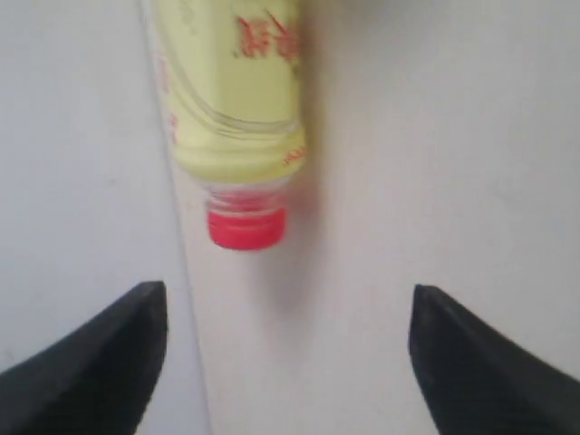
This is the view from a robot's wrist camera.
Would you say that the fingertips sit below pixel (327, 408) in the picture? no
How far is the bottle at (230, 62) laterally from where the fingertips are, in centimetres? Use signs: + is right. -2.4
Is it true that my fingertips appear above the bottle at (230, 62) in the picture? no
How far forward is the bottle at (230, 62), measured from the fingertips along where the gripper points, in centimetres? 7.6
